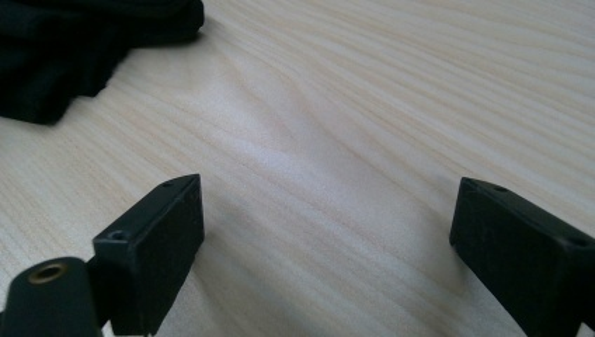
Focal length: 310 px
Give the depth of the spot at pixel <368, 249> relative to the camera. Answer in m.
0.101 meters.

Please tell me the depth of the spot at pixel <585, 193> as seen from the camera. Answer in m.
Maybe 0.110 meters.

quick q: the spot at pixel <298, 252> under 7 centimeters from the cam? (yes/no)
no

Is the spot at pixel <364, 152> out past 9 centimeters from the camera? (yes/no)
yes

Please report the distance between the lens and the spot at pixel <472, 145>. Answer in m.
It's roughly 0.120 meters from the lens.

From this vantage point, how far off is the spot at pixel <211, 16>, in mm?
Roughly 158 millimeters.

